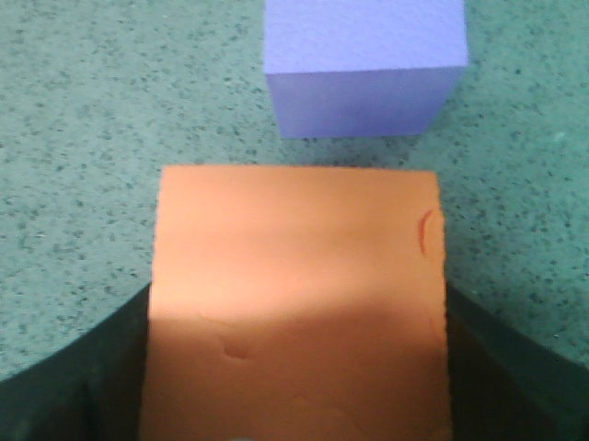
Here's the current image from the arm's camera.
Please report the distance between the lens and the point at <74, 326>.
about 18.8 cm
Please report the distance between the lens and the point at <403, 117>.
about 17.4 cm
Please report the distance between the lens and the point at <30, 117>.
about 20.9 cm
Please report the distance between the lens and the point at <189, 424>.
about 8.8 cm
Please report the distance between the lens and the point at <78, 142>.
about 20.5 cm
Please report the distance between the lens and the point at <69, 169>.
about 20.2 cm
